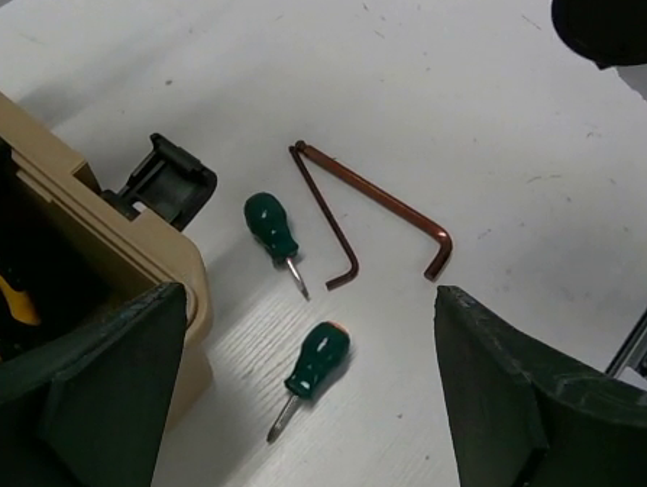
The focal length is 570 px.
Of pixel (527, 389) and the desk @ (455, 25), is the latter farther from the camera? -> Yes.
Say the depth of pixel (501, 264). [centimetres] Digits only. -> 49
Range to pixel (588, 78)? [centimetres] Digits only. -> 59
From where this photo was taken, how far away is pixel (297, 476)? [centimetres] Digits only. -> 41
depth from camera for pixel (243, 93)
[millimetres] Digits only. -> 570
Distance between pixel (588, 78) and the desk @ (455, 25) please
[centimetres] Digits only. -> 15
